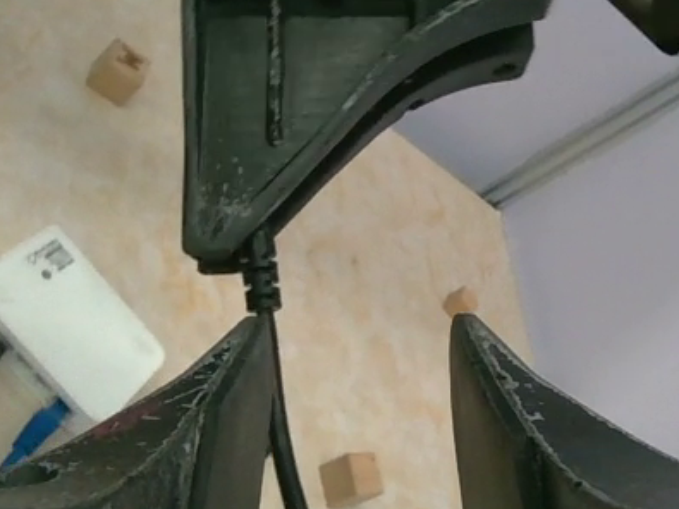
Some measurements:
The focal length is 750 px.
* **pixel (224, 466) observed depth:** 9.2 centimeters
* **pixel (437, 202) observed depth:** 88.7 centimeters
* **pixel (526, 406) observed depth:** 9.7 centimeters
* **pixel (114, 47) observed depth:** 54.0 centimeters
